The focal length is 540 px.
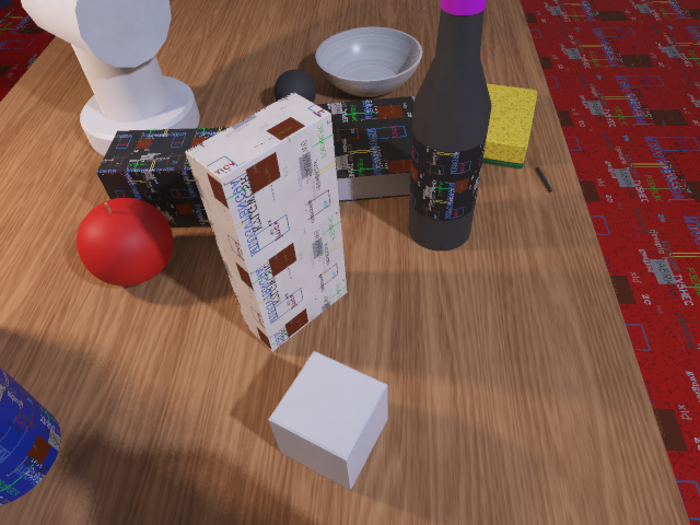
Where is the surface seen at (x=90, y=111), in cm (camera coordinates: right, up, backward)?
(-30.1, 17.6, -62.7)

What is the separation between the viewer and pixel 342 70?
0.71m

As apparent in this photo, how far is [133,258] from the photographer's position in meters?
0.45

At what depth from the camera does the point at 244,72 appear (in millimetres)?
732

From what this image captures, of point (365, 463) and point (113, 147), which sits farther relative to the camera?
point (113, 147)

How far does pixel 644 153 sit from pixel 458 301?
54.19 inches

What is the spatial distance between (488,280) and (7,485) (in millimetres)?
392

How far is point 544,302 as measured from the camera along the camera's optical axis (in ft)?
1.51

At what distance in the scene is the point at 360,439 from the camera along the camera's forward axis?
0.34 meters

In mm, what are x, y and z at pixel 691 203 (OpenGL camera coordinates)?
(898, 154, -1421)

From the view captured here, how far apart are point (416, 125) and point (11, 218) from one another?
0.43 meters

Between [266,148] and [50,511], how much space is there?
28.8cm

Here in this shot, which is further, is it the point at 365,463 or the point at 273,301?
the point at 273,301

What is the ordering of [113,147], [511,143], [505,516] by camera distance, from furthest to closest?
[511,143] → [113,147] → [505,516]

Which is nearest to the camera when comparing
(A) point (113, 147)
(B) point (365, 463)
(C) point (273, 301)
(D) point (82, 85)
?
(B) point (365, 463)

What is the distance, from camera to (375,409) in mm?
351

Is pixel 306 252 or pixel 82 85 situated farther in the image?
pixel 82 85

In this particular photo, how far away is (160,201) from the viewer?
0.52 meters

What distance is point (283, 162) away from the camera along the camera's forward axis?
0.33 metres

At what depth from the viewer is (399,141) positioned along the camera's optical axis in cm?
56.4

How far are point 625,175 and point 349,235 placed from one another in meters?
1.26

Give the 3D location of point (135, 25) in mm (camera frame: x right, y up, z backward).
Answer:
(-211, 232, -530)

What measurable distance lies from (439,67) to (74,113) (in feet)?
1.69
